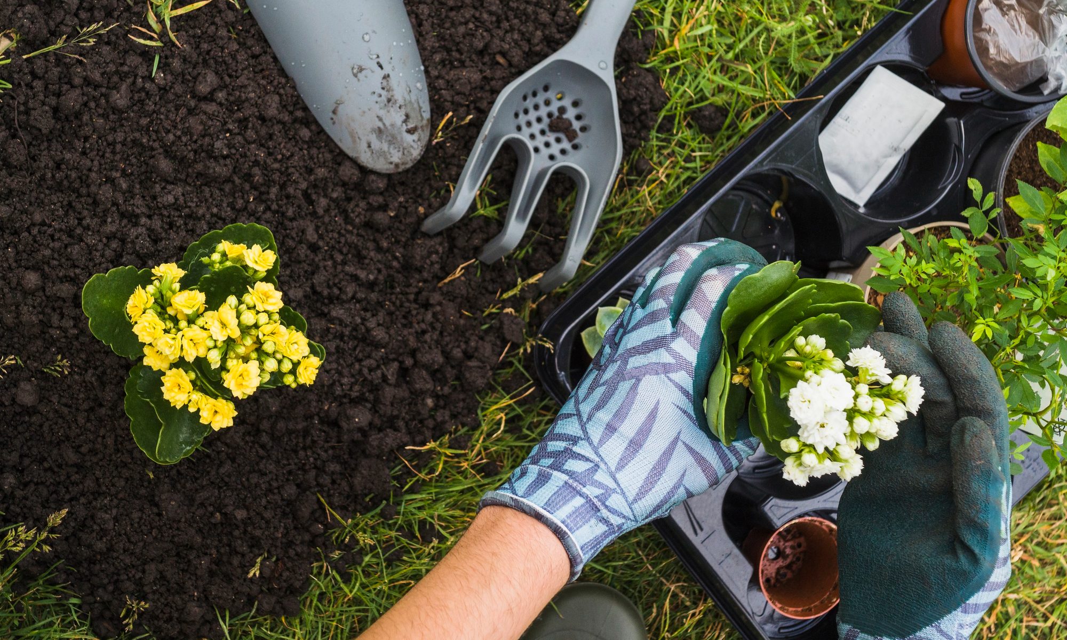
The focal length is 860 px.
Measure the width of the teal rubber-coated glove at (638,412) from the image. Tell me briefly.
That'd be about 102 mm.
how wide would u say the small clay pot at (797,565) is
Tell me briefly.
Probably around 56 mm.
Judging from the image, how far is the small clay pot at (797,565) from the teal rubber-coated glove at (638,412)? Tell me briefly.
I get 191 mm.
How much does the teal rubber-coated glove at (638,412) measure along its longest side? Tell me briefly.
It comes to about 219 mm.
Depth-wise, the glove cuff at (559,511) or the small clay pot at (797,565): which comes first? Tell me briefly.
It's the glove cuff.
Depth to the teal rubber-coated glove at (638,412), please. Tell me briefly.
That's 502 mm.
